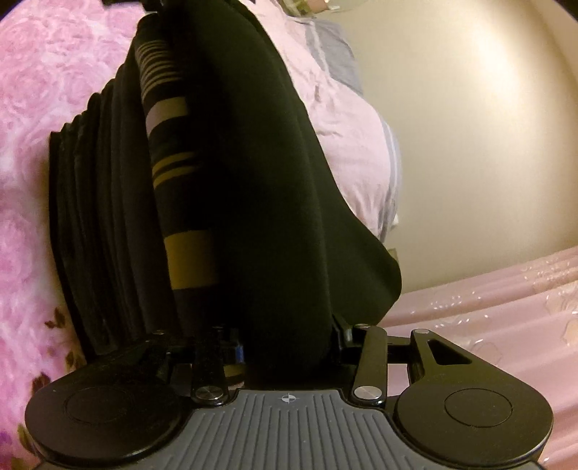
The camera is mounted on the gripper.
Is the folded black-and-pale striped garment at pixel column 180, row 180 in excess of 0.07 m from the lens? Return a boolean. Answer: True
From this vantage point, how far off is pixel column 272, row 256? Answer: It's about 0.101 m away.
how much further back is pixel column 437, row 204 compared to pixel column 232, row 131 Answer: by 1.523 m
Ranking pixel column 278, row 147 and pixel column 382, row 153 by distance from the camera, which comes out farther? Answer: I think pixel column 382, row 153.
